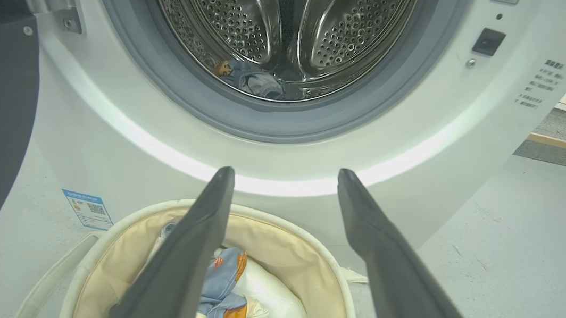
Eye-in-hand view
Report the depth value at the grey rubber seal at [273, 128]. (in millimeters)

328 mm from the camera.

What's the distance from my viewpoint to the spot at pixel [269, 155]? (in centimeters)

Looks like 36.0 cm.

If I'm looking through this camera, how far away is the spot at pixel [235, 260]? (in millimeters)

It's 392 mm away.

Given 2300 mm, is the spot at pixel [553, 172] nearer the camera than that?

Yes.

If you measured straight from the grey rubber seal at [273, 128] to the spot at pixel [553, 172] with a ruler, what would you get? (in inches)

That's roughly 55.2 in.

